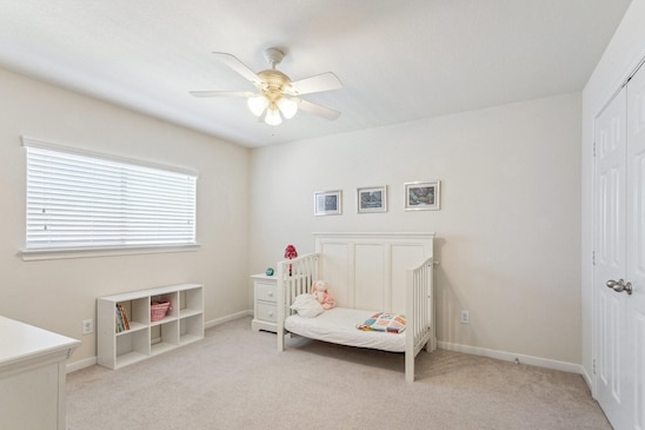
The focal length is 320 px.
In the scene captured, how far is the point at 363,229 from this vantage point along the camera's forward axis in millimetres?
3704

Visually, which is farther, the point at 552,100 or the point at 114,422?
the point at 552,100

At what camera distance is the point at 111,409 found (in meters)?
2.13

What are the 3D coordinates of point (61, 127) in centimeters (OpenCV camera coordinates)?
(-218, -73, 283)

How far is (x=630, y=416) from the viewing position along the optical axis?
1533 millimetres

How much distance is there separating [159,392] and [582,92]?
4112 millimetres

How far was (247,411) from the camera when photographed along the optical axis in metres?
2.07

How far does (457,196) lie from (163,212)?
316 centimetres

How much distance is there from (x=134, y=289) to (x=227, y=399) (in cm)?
167

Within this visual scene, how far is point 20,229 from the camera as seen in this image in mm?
2572

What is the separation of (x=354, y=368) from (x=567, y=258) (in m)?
2.06

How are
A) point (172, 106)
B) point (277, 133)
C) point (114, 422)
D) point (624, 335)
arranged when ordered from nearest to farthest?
point (624, 335) < point (114, 422) < point (172, 106) < point (277, 133)

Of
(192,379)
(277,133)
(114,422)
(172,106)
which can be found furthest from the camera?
(277,133)

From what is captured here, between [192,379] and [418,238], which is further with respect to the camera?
[418,238]

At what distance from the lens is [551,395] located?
2.16m

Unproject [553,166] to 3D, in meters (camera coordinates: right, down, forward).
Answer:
(2.02, -0.42, 2.69)

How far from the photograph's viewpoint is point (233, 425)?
192 centimetres

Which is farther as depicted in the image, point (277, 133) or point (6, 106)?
point (277, 133)

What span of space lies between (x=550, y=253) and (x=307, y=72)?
99.9 inches

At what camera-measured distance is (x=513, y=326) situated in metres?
2.80

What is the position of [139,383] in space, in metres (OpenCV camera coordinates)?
(-1.42, 1.32, 2.50)

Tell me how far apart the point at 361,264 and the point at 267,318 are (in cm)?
134

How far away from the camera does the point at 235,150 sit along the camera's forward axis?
4503 millimetres
